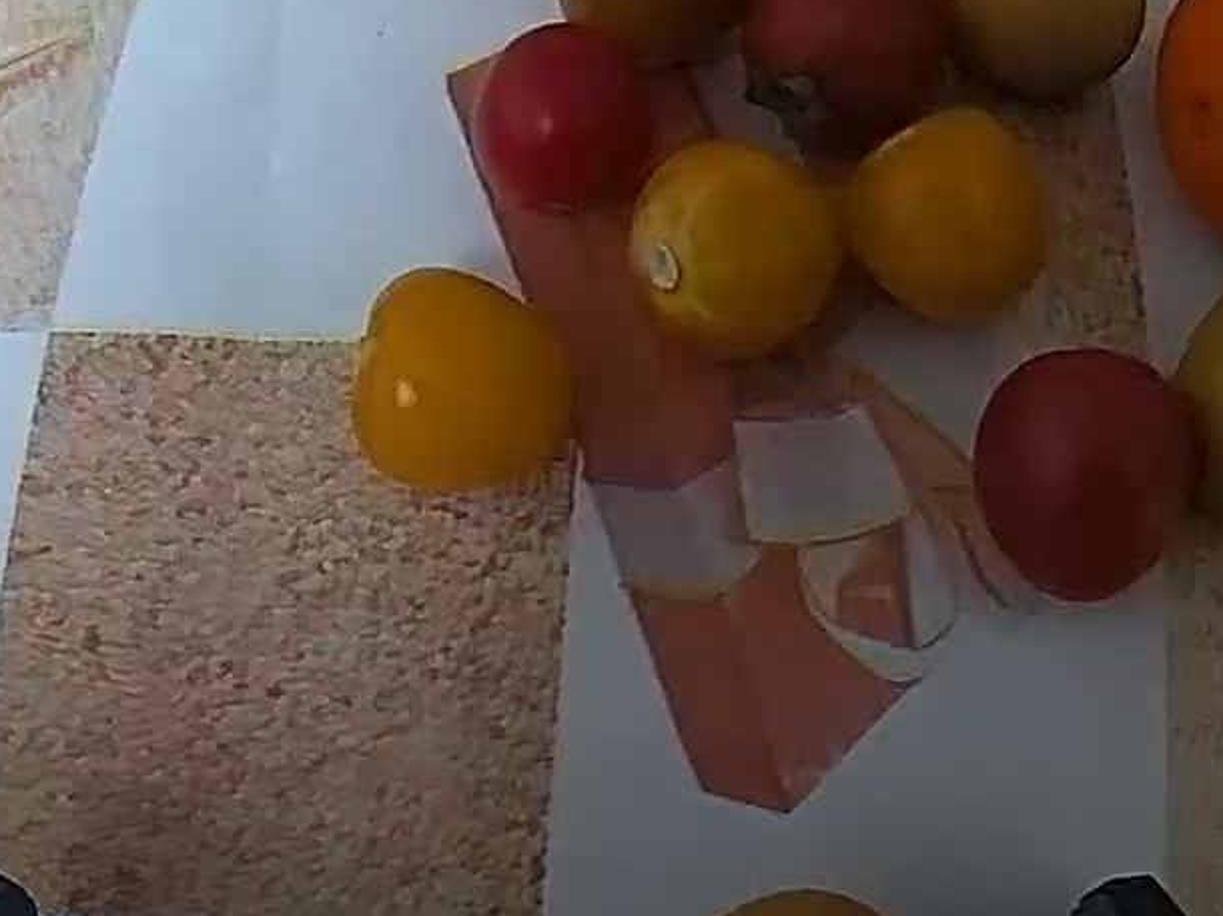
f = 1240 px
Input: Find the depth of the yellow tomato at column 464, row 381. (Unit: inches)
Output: That's 4.5 inches.
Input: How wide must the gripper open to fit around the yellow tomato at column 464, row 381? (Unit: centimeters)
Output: Close to 2.1 centimeters.
